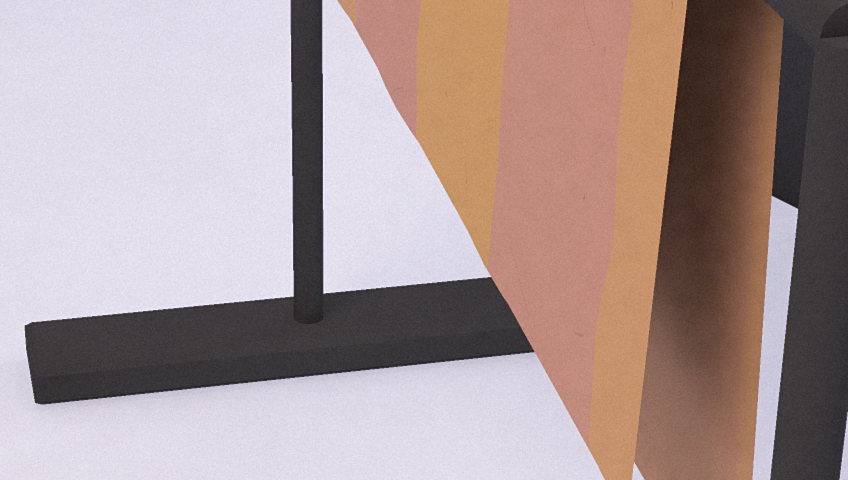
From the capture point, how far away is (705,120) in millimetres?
330

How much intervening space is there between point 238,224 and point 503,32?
36.0 cm

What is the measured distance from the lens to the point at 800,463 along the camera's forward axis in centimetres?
27.8

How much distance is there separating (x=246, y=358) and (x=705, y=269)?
0.309m

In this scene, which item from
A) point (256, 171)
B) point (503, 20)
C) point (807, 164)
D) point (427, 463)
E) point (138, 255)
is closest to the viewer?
point (807, 164)

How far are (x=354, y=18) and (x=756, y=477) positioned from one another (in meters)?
0.185

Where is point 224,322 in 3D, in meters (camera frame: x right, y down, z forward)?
(-0.057, 0.024, 0.644)

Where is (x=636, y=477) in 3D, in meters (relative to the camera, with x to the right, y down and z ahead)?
(0.056, 0.063, 0.597)

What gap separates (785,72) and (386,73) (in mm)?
296

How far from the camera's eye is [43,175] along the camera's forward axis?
0.756 m

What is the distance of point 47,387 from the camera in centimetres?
62.1

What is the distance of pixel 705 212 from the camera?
335mm

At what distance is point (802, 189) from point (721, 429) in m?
0.082

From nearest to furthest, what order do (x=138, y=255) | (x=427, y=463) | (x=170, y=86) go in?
(x=427, y=463), (x=138, y=255), (x=170, y=86)

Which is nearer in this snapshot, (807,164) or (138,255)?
(807,164)

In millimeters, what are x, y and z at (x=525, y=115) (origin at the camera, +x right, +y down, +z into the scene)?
(16, -20, 365)

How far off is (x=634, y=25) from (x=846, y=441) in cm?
32.8

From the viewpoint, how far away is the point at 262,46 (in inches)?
33.87

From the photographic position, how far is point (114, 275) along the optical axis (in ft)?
2.275

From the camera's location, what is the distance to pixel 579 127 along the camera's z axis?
337 mm

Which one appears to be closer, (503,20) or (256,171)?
(503,20)

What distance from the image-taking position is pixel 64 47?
2.808 ft

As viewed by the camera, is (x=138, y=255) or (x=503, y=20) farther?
(x=138, y=255)
